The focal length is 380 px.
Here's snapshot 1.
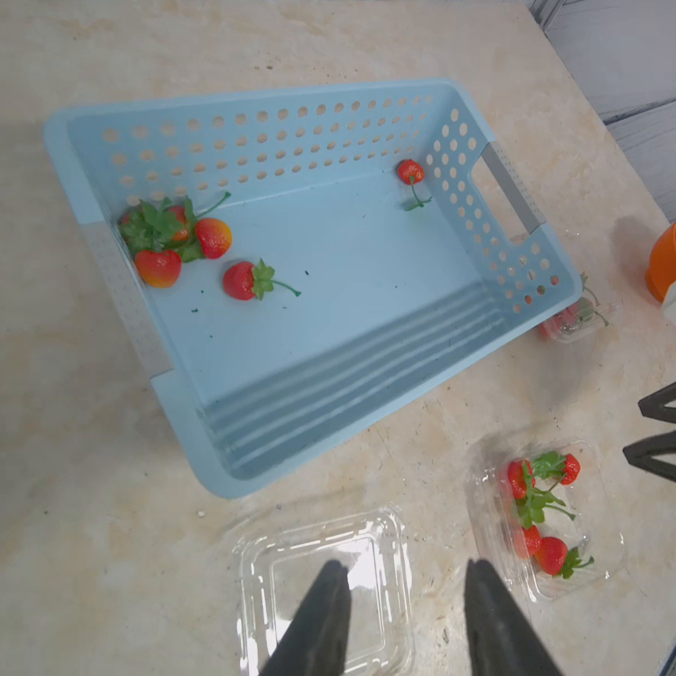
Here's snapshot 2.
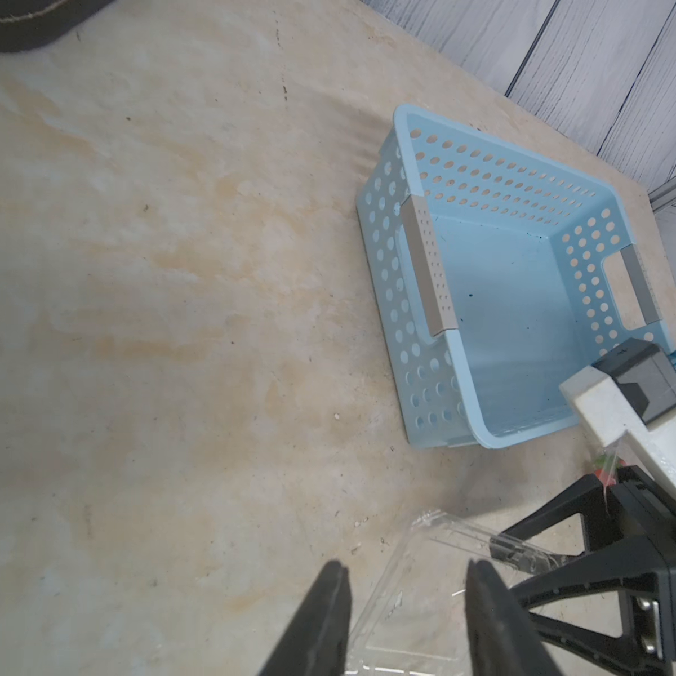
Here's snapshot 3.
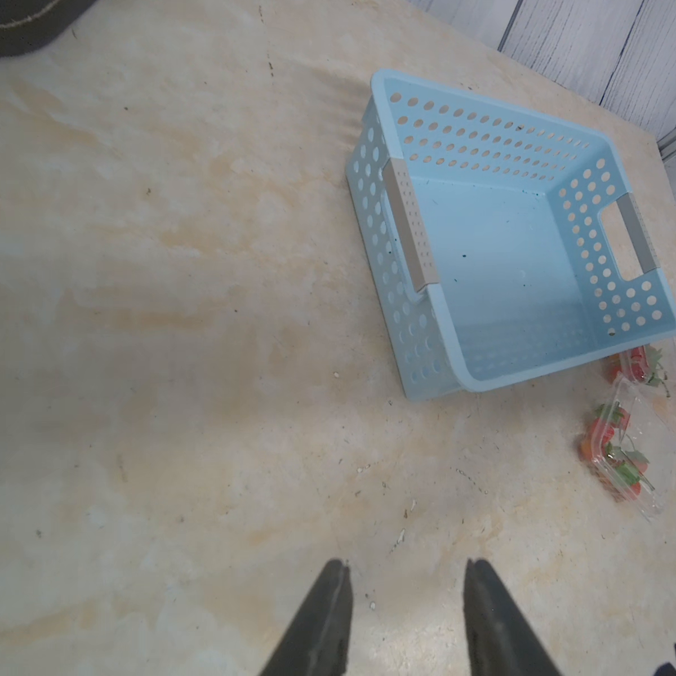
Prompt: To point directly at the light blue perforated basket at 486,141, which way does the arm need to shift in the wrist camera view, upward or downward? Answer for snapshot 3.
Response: In the picture, up.

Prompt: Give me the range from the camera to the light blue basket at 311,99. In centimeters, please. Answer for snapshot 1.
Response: About 25.9 cm.

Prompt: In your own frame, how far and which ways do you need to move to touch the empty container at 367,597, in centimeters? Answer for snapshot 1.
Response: The move is 1.6 cm to the left, 15.8 cm down and 8.9 cm forward.

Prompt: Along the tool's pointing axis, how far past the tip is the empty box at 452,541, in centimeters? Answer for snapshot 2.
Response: Approx. 11.9 cm.

